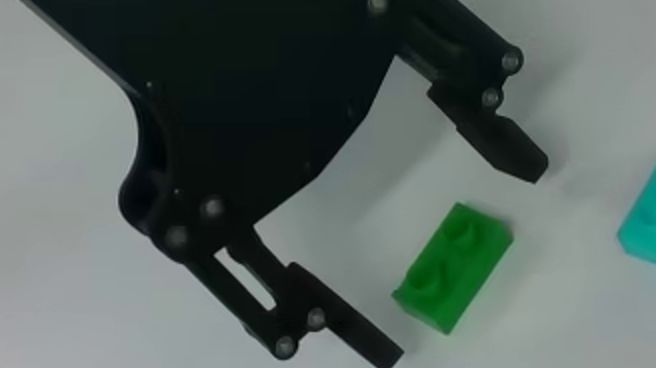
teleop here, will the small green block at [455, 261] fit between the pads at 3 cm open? Yes.
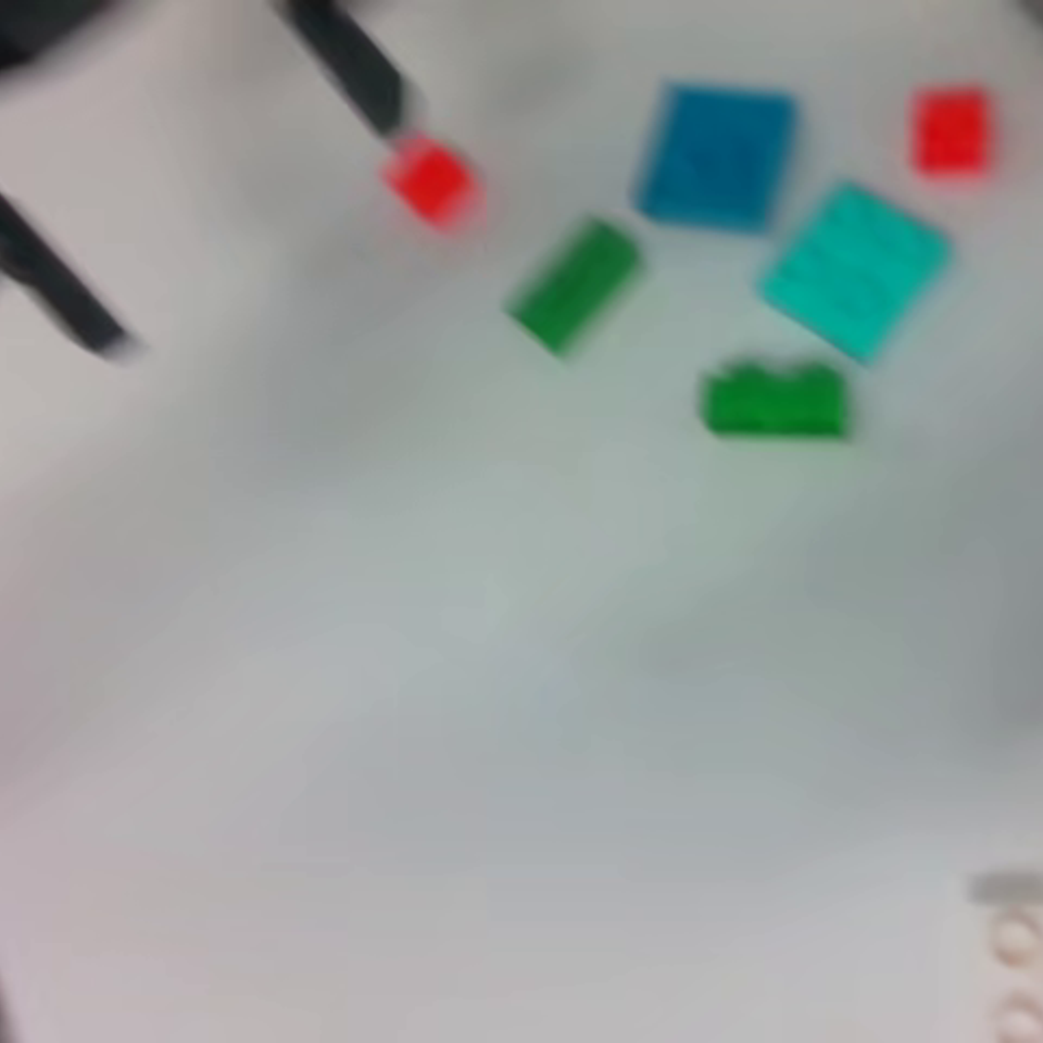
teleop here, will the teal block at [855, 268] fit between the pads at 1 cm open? No.
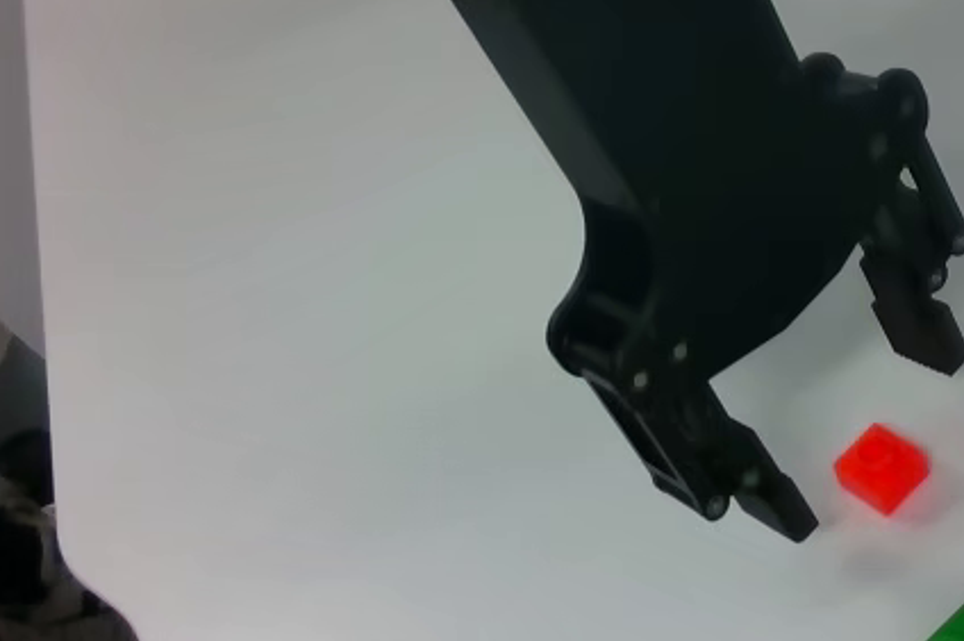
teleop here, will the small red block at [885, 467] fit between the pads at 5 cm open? Yes.
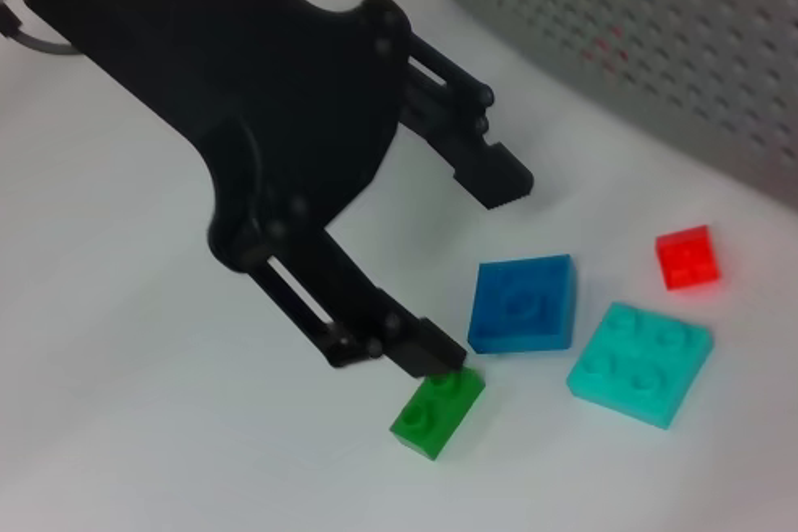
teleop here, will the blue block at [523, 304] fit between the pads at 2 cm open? No.
